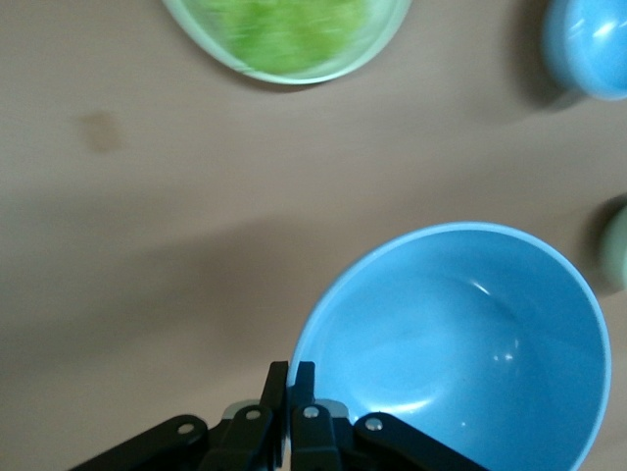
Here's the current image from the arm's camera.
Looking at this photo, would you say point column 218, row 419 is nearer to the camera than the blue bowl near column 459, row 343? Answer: no
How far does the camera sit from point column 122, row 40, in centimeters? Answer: 27.9 cm
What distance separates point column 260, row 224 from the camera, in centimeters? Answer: 34.2 cm
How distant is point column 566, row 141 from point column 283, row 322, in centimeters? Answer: 36.1 cm
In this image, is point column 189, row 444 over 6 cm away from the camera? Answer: yes
